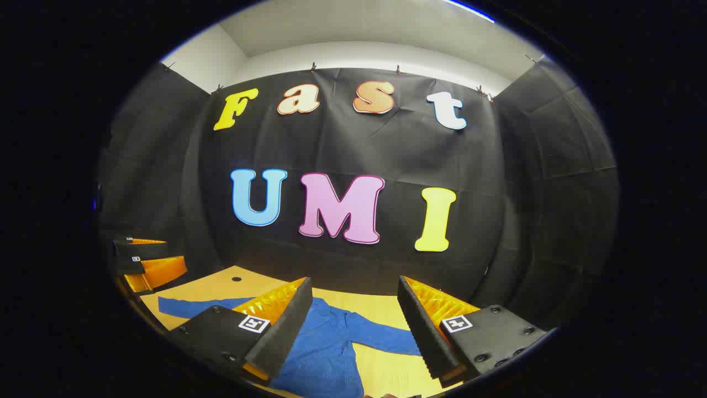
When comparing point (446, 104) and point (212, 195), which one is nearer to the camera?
point (446, 104)

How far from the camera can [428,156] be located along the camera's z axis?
701mm

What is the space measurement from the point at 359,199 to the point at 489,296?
866 mm

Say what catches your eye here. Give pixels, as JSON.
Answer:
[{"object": "shirt", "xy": [326, 354]}]

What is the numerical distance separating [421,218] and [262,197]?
0.74m

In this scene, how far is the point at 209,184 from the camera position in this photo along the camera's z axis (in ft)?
2.70

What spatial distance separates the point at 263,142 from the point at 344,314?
38.14 inches

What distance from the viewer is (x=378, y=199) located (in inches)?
28.02

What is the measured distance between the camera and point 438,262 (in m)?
0.70

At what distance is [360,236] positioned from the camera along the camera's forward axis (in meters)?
0.72

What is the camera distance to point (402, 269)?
2.348ft

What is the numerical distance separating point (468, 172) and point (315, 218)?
2.407 feet

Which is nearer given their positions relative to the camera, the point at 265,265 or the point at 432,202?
the point at 432,202

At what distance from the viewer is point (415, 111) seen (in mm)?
717

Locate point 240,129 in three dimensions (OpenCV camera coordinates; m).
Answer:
(-0.663, -0.492, 0.787)

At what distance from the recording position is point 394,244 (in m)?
0.71

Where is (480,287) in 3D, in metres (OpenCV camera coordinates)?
(0.662, 0.502, 0.659)
